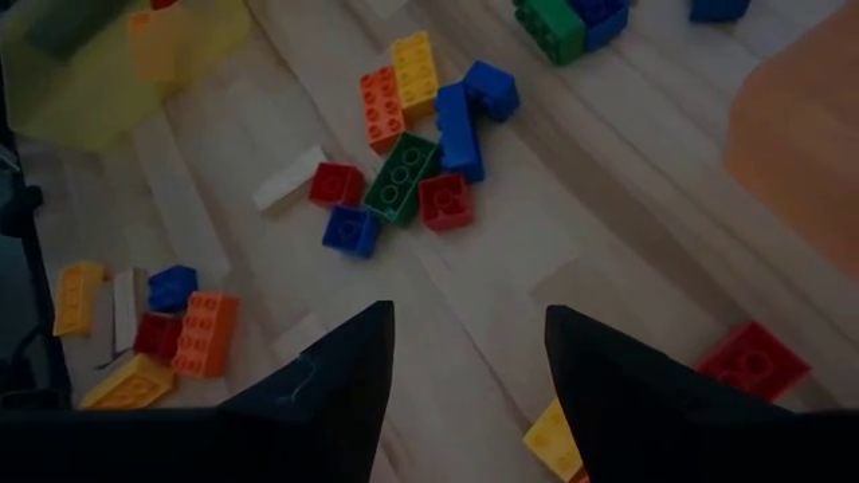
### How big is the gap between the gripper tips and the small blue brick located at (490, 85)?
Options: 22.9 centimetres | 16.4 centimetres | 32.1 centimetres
22.9 centimetres

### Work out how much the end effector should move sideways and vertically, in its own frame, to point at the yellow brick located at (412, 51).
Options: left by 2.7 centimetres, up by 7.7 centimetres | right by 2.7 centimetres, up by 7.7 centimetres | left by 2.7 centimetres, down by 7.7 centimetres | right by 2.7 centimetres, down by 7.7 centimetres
left by 2.7 centimetres, up by 7.7 centimetres

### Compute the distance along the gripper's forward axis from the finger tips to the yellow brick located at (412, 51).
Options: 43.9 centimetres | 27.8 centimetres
27.8 centimetres

